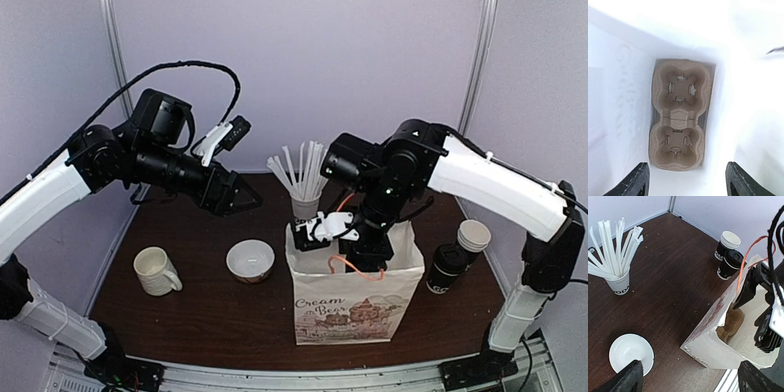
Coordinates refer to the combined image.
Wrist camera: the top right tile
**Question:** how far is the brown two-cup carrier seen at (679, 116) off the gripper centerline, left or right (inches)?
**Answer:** Approximately 0.5 inches left.

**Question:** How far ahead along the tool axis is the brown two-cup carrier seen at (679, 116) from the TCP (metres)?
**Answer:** 0.153 metres more.

